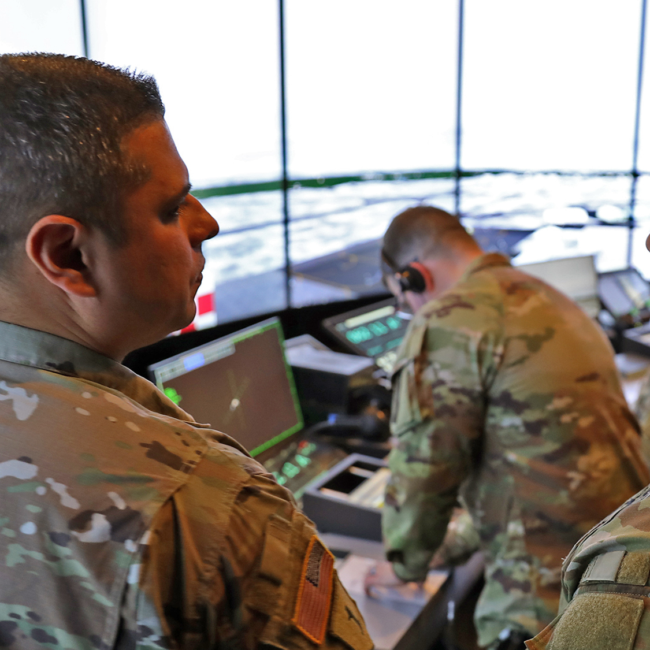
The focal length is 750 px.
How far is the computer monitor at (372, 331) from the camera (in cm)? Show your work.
Endpoints: (324, 319), (394, 365)
Physical span ≈ 32.4 cm
Apparent span = √((394 - 324)² + (365 - 319)²) = 84 px
Distance from the camera = focal length × physical span / apparent span = 750 × 32.4 / 84 = 289.3 cm
